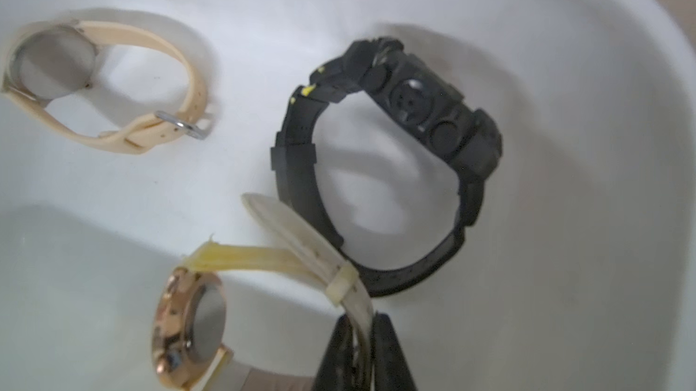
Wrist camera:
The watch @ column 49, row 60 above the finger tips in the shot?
Yes
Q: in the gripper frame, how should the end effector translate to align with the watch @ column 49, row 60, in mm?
Left by 138 mm, up by 63 mm
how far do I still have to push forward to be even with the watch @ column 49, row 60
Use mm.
About 77 mm
